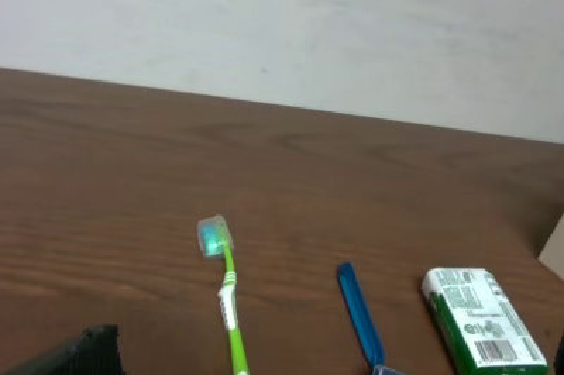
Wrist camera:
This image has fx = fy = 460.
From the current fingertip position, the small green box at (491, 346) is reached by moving 10.3 centimeters right, 15.0 centimeters down and 14.6 centimeters forward.
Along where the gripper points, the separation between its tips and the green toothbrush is 21.8 centimeters.
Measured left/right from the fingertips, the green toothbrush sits 8.5 centimeters left.
